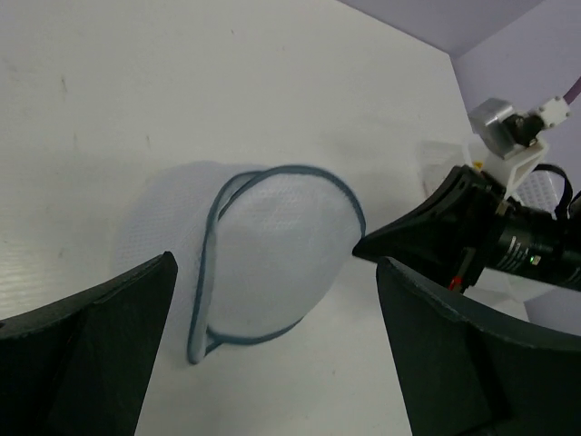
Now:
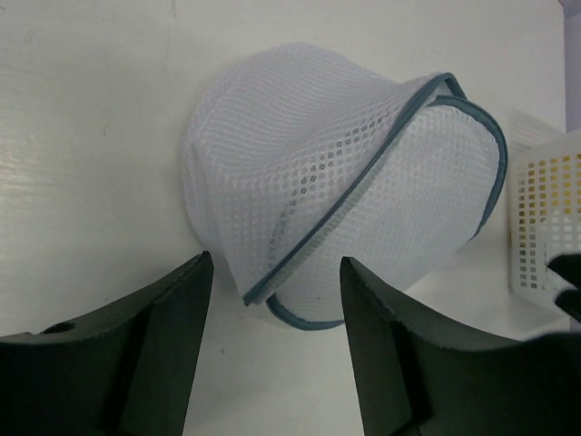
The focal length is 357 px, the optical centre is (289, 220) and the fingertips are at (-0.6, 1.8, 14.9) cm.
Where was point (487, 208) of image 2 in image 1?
[359, 220]
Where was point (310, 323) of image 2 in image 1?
[260, 338]
